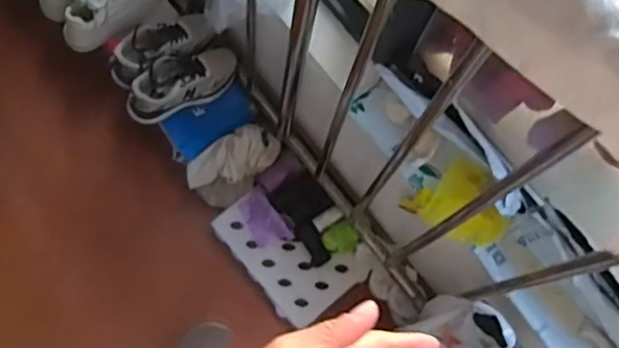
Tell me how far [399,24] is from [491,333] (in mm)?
561

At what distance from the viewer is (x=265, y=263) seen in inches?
57.90

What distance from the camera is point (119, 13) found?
1.469 metres

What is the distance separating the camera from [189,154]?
1491 mm

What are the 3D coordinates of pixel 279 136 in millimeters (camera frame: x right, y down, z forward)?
(-76, -89, 1486)

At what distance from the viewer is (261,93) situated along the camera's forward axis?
4.885 feet

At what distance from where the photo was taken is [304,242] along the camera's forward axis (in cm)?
147.1

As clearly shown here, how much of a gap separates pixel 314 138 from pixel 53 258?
747 mm

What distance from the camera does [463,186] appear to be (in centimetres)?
111.3

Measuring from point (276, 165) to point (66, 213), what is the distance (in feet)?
1.939

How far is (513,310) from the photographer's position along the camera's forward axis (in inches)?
43.22

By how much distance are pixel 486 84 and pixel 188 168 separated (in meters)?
0.687

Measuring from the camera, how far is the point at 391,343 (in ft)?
1.509

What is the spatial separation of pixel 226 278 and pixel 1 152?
29.49 inches

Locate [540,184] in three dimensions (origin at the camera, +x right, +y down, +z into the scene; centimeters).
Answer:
(37.5, 1.8, 108.5)

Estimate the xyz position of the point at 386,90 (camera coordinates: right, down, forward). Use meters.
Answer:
(0.136, -0.154, 1.182)

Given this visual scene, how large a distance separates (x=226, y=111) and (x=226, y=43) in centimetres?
16.0

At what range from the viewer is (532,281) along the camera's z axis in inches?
35.32
